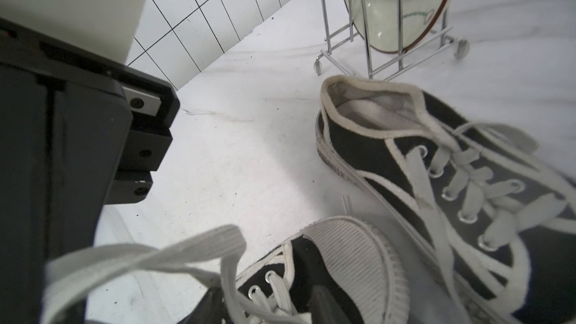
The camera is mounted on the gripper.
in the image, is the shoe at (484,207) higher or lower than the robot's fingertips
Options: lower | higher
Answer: higher
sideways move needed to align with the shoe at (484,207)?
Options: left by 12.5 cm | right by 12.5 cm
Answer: right by 12.5 cm
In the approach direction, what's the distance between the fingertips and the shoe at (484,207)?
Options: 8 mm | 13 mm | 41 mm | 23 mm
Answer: 41 mm
